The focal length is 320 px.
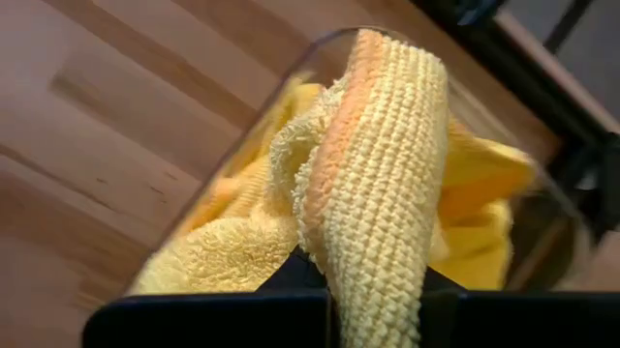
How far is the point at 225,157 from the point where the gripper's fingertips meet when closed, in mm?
131

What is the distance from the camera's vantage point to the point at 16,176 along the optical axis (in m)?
0.191

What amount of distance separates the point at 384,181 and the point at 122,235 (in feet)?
0.670

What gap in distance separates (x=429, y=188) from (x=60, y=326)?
0.261 metres

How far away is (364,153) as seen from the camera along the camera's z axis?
7.2 centimetres

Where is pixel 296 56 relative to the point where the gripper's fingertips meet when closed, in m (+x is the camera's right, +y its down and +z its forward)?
(-0.024, -0.099, 0.104)

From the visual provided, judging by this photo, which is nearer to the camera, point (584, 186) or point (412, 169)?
point (412, 169)

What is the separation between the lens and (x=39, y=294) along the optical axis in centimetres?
20.4

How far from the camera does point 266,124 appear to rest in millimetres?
211

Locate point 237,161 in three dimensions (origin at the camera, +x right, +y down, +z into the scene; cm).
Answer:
(-5.3, -0.9, 21.2)

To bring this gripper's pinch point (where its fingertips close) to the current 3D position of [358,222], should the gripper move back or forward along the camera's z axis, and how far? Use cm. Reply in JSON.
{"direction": "back", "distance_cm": 4.2}

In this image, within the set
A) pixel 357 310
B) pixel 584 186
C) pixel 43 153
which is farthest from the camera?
pixel 584 186

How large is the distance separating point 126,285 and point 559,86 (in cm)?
36.1

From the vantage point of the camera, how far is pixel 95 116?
7.64 inches

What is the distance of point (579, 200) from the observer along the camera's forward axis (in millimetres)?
268

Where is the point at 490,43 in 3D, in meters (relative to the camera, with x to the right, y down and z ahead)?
(0.129, -0.098, 0.230)

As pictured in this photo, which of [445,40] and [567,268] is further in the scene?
[567,268]

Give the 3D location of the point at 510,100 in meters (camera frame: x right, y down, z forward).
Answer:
(0.156, -0.061, 0.251)

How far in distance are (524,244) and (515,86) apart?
0.448 ft

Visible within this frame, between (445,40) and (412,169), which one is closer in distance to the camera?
(412,169)

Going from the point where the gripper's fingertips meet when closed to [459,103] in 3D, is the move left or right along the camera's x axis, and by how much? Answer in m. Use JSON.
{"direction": "right", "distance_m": 0.101}

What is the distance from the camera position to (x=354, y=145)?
7.4 cm

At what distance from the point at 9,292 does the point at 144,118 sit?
142 mm

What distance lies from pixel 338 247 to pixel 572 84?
290 millimetres

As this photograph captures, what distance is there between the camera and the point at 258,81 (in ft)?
0.690

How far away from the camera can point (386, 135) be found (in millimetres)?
74

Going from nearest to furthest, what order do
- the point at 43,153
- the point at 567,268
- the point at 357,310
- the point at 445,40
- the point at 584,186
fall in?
the point at 357,310 → the point at 43,153 → the point at 445,40 → the point at 584,186 → the point at 567,268
